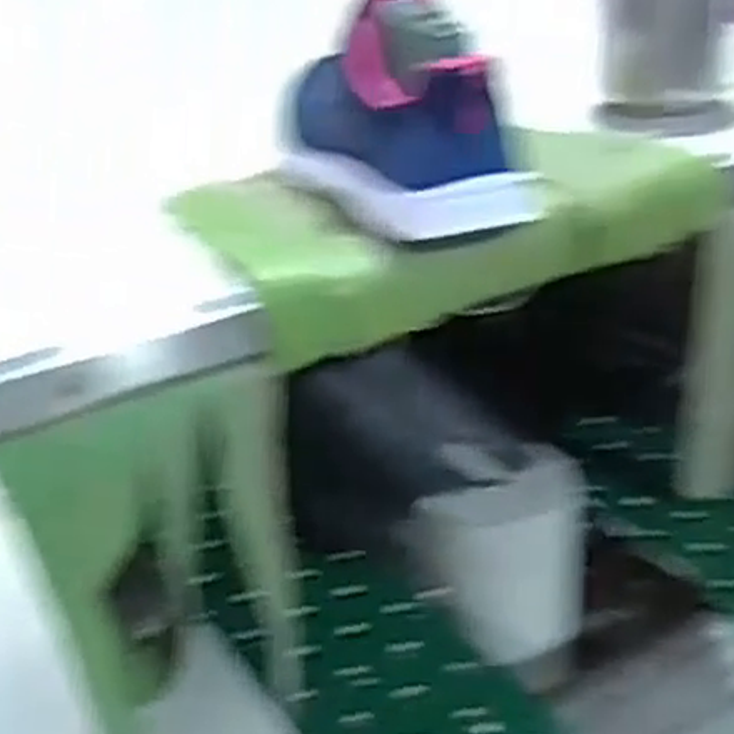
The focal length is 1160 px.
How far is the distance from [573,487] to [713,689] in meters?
0.150

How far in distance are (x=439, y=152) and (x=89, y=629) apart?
269mm

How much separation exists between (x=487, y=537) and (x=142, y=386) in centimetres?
28.4

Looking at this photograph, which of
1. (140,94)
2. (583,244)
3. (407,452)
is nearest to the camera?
(583,244)

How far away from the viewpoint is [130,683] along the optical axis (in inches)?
21.91

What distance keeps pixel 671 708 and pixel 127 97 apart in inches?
29.86

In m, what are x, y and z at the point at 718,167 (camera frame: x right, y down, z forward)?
(0.194, -0.110, 0.649)

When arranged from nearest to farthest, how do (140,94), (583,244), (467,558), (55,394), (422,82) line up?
(55,394), (422,82), (583,244), (467,558), (140,94)

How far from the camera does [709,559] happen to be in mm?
753

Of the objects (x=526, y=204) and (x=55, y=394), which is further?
(x=526, y=204)

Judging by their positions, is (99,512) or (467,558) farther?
(467,558)

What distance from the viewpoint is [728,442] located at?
767mm

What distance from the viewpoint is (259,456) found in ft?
1.819

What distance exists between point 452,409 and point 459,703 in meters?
0.294

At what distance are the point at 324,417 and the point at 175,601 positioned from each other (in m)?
0.312

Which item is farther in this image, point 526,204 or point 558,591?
point 558,591

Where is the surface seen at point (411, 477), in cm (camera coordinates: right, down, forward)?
(3.3, 8.2, 85.9)

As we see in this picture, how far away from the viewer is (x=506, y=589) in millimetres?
726

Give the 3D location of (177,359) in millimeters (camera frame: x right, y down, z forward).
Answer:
(-83, -3, 513)

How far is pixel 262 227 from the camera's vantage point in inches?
23.27

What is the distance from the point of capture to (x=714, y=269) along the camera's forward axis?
0.704 m

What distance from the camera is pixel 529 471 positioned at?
2.444 feet

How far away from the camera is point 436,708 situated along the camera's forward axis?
2.076ft
